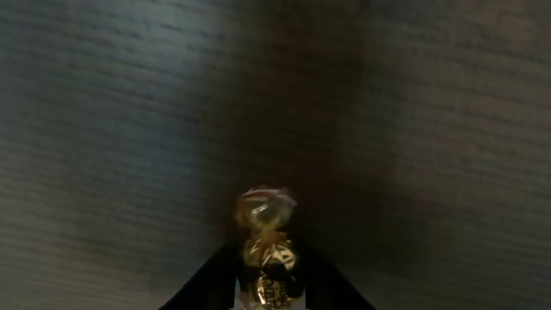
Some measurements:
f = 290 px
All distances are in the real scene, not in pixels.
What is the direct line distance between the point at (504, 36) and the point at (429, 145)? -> 3.2 cm or so.
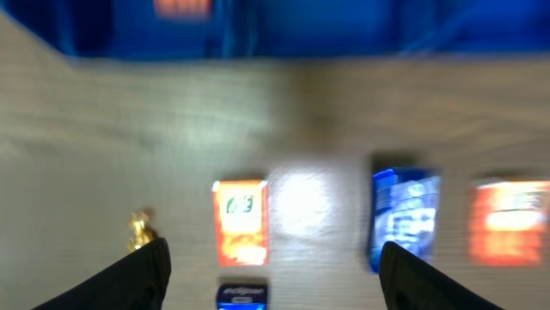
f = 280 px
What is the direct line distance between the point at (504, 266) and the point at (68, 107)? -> 36.2 cm or so.
